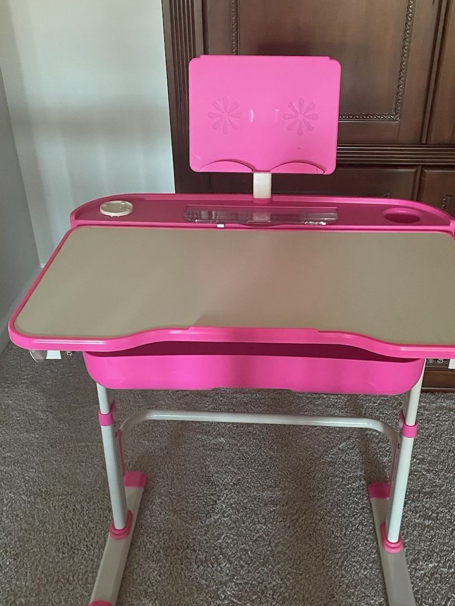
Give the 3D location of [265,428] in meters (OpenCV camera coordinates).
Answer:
(0.11, 0.38, 1.83)

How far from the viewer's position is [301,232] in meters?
1.24

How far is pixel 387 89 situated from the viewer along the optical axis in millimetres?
1558

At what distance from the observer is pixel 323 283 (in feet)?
3.43

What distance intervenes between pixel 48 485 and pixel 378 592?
88cm

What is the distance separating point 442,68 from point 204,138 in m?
0.66

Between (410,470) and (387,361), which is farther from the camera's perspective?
(410,470)

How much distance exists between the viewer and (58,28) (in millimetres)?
2113

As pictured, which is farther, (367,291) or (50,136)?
(50,136)

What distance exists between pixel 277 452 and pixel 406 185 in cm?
82

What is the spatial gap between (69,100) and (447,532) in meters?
1.83

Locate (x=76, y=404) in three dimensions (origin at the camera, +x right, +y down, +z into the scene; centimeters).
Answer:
(-48, 32, 195)

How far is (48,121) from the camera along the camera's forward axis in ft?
7.44

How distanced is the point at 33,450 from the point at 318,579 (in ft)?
2.88

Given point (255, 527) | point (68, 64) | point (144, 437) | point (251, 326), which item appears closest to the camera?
point (251, 326)

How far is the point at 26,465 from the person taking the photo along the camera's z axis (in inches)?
67.2

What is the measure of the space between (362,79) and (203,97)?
0.51 metres

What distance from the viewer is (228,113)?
49.6 inches

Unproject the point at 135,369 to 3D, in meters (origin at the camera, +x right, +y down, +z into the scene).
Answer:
(-0.16, 0.12, 1.08)

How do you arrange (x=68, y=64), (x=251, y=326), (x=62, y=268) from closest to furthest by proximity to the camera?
(x=251, y=326) < (x=62, y=268) < (x=68, y=64)

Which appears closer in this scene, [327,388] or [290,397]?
[327,388]

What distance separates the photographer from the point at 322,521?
1.52m

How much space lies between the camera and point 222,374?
1.07 m
